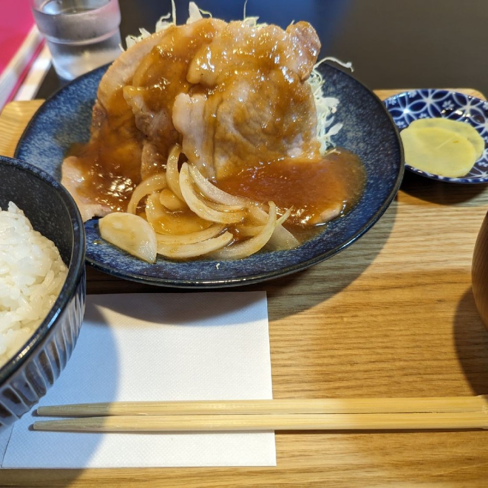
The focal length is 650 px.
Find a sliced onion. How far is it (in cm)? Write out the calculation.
Pixel: (195, 247)
Endpoints: (157, 253), (232, 238)
Apparent size = sqrt((232 - 157)^2 + (253 - 238)^2) = 76 px
Physical size ≈ 4.2 cm
Distance = focal length * physical size / apparent size = 650 * 4.2 / 76 = 35.9 cm
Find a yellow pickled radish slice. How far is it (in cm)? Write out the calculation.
Pixel: (438, 150)
Endpoints: (402, 140), (474, 161)
Apparent size = sqrt((474 - 402)^2 + (161 - 140)^2) = 75 px
Physical size ≈ 5.0 cm
Distance = focal length * physical size / apparent size = 650 * 5.0 / 75 = 43.3 cm
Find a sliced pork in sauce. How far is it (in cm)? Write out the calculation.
Pixel: (198, 106)
Endpoints: (65, 163), (317, 54)
Apparent size = sqrt((317 - 65)^2 + (163 - 54)^2) = 275 px
Physical size ≈ 16.5 cm
Distance = focal length * physical size / apparent size = 650 * 16.5 / 275 = 39.0 cm
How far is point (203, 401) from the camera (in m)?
0.31
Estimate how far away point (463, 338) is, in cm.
33.8
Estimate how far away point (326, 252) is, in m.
0.34
